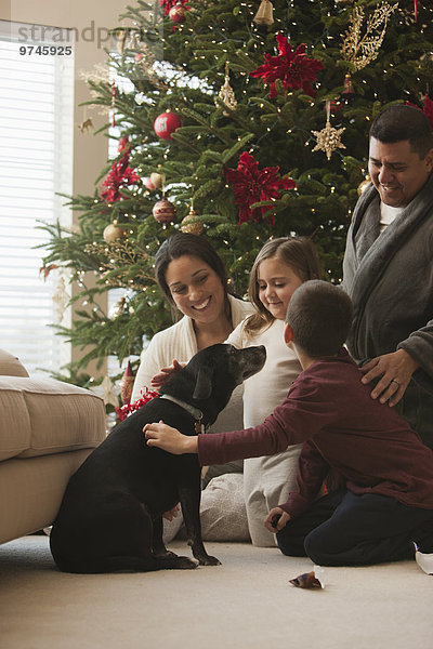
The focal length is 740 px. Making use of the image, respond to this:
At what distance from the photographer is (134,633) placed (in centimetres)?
119

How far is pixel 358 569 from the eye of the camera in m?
1.75

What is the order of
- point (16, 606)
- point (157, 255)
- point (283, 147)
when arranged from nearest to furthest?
point (16, 606) < point (157, 255) < point (283, 147)

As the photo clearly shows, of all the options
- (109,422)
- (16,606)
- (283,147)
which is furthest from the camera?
(109,422)

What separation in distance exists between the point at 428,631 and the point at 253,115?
2461mm

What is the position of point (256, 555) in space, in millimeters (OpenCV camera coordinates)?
(106, 620, 1999)

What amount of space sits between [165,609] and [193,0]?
105 inches

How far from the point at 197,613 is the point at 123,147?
2.58 metres

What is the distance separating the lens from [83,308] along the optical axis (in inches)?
171

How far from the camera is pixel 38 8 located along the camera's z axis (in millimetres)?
4469

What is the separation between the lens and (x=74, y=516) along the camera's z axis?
5.49ft

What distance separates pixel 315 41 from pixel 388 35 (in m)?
0.30

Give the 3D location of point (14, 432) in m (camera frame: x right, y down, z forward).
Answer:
(-0.43, 0.23, 1.58)

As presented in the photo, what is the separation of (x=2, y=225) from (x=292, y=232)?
6.95 ft

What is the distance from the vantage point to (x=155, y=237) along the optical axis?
3.31 m

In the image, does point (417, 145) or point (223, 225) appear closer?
point (417, 145)

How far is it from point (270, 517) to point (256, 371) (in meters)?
0.38

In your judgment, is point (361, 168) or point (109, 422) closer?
point (361, 168)

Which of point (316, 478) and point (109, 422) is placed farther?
point (109, 422)

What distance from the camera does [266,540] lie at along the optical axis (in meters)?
2.15

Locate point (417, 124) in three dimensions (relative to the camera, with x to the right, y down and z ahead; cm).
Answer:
(53, -53, 197)

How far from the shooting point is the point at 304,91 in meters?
2.92

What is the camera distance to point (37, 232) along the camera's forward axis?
180 inches
